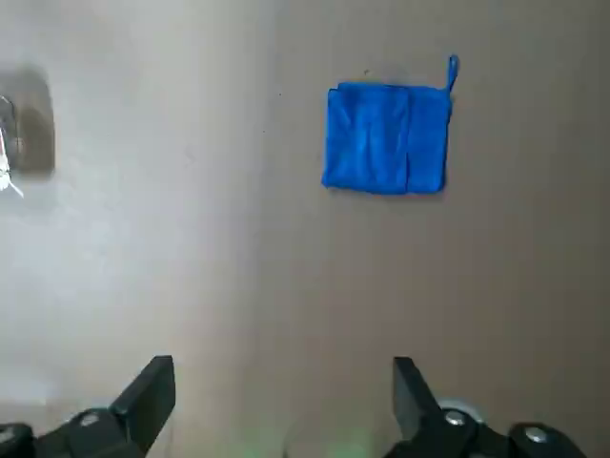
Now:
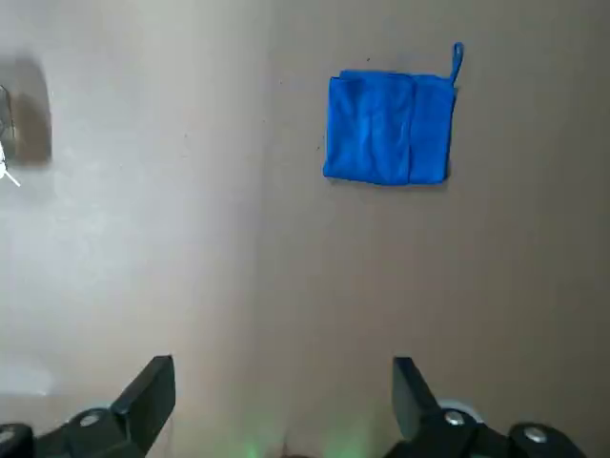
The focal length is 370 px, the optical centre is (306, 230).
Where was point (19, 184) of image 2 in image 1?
[22, 194]
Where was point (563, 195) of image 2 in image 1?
[558, 202]
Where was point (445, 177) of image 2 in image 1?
[442, 186]
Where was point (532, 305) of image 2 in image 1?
[529, 311]
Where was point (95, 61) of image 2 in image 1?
[99, 74]
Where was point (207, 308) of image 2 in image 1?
[208, 316]
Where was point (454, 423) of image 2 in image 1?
on the gripper
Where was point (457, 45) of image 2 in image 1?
[452, 58]
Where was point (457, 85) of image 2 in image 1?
[453, 94]
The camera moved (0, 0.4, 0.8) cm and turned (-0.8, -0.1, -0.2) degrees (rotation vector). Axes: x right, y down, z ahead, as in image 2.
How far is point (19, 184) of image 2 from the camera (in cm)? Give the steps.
Same point in image 1: (22, 194)
Lens distortion: small
Corrected for the turn = (22, 194) rotated by (0.8, 0.1, 0.2) degrees = (23, 188)
Parallax in x = 23 - 19 = 4 px, too small to triangulate
Depth by eye ~ 55.1 cm
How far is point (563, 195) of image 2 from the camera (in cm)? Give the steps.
Same point in image 1: (558, 202)
Lens distortion: small
Corrected for the turn = (558, 202) rotated by (0.8, 0.1, 0.2) degrees = (559, 198)
Parallax in x = 559 - 563 = -4 px, too small to triangulate
Depth by eye ~ 52.8 cm
